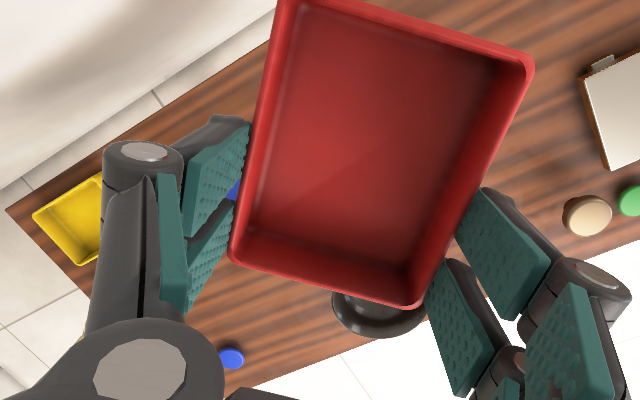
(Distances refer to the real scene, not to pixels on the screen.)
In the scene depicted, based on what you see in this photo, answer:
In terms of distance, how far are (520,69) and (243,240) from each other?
0.114m

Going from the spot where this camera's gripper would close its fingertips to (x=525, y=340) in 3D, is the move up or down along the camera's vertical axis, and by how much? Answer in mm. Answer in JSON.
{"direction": "down", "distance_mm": 23}

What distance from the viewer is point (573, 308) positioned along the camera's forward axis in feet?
0.241

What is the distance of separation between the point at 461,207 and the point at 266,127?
7.4 cm

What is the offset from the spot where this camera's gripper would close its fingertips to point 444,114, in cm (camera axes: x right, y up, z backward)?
(3.8, 4.3, -1.2)

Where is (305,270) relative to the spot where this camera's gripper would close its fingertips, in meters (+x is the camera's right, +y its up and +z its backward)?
(-0.014, -0.016, -0.021)

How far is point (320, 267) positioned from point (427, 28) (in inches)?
3.70

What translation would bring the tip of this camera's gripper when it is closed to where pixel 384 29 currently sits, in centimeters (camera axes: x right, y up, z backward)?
(1.4, 6.9, -0.1)

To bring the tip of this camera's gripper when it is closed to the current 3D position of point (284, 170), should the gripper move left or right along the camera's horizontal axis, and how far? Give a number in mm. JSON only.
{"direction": "left", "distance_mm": 22}

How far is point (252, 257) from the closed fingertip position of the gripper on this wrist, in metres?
0.041

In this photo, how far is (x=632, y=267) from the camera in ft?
4.399

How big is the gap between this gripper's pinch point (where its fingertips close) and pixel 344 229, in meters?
0.033

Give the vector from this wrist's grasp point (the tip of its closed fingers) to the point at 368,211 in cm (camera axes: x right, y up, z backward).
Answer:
(1.2, 0.7, -2.9)

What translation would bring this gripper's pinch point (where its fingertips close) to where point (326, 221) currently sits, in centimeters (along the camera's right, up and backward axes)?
(-0.5, 0.2, -3.2)

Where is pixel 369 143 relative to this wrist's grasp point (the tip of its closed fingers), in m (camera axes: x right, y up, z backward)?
(0.011, 0.033, -0.018)

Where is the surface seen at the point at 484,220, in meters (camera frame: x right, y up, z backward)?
(0.051, -0.006, -0.118)

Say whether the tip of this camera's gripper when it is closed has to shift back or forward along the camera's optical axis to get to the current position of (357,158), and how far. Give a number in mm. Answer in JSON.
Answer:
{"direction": "forward", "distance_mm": 20}

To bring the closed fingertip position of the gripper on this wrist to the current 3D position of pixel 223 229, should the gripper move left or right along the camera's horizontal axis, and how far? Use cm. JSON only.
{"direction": "left", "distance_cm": 4.1}

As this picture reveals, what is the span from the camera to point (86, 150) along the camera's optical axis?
4.182 feet

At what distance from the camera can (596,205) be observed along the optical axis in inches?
14.08
